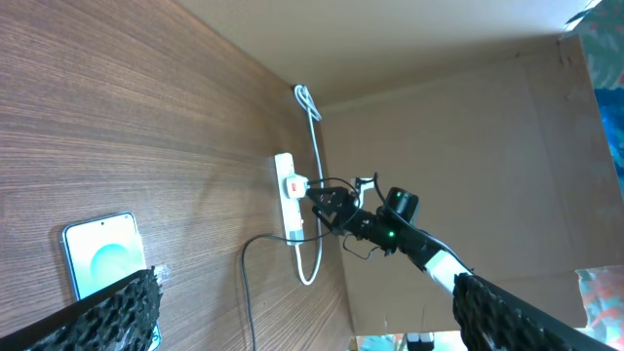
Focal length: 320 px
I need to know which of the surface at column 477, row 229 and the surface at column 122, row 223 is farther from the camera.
the surface at column 477, row 229

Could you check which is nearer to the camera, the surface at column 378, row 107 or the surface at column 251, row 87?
the surface at column 251, row 87

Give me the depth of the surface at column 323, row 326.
approximately 31.3 inches

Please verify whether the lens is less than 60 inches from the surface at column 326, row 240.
yes

